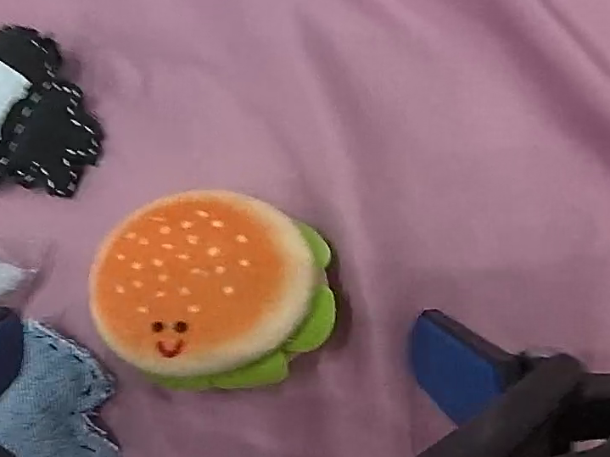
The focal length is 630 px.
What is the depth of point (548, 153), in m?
0.142
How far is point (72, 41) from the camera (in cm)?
21.4
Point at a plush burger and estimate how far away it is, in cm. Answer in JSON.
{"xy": [209, 290], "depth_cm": 13.9}
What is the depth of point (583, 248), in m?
0.132
